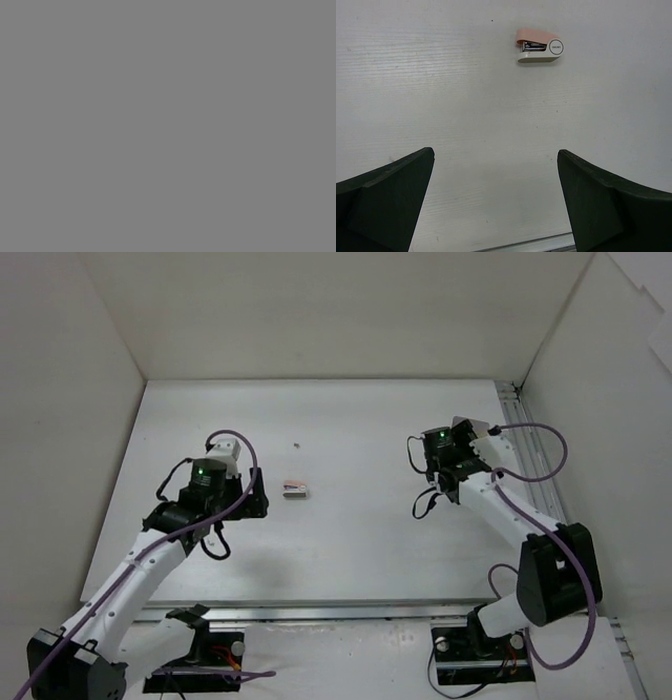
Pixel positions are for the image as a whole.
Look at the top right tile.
In this image, the small pink-and-white stapler near (538, 47) sits on the gripper's right.
In this image, the depth of the small pink-and-white stapler near (538, 47) is roughly 28.0 cm.
